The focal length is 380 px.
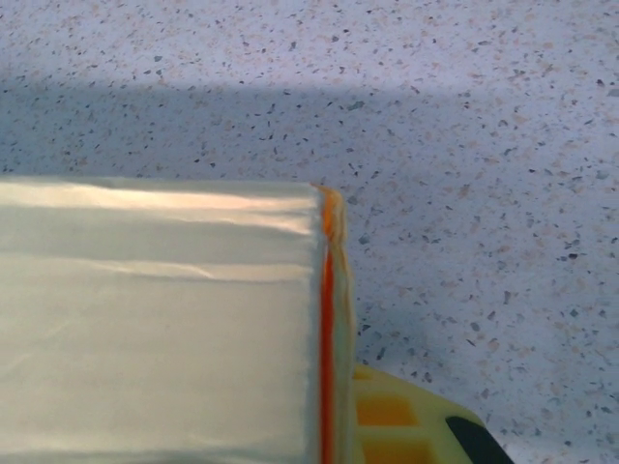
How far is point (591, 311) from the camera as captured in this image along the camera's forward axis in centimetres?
12.9

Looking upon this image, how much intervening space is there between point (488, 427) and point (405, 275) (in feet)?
0.188

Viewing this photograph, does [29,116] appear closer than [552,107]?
No

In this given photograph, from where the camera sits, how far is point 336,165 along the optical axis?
0.528ft

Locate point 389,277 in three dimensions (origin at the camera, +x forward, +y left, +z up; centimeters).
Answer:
(14.5, -3.0, -1.6)

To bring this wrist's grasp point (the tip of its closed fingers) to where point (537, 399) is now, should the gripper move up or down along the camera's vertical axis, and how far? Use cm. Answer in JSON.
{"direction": "down", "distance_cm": 2.0}

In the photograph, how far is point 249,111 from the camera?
176 mm

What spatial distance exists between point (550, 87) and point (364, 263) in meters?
0.105

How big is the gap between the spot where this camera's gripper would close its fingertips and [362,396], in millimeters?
23

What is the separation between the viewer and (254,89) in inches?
7.05

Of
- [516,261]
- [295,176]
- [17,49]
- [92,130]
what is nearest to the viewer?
[516,261]

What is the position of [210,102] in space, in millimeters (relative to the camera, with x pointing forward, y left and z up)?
(182, 48, 64)

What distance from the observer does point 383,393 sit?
2.81 inches

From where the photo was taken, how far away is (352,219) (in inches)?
6.04

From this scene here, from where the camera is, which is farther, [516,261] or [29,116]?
[29,116]

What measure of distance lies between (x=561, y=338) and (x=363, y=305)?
0.068 meters

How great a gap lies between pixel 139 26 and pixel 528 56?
194mm

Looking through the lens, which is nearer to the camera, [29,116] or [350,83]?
[350,83]

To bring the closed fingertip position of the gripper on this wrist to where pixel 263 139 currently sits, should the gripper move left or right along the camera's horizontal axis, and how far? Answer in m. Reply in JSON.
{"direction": "left", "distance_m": 0.023}

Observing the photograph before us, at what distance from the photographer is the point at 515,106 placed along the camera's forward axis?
6.03 inches

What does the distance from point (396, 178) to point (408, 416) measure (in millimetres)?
106

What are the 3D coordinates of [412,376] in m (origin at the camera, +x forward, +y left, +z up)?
(0.134, -0.036, -0.050)

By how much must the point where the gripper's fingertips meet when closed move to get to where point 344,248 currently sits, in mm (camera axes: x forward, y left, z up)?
(53, -12, 30)

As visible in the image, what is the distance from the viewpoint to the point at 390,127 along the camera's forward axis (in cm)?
16.1

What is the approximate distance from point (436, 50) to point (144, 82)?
0.143 m

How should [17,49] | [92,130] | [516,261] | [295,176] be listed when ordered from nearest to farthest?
[516,261] → [295,176] → [92,130] → [17,49]

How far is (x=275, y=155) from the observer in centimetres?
16.7
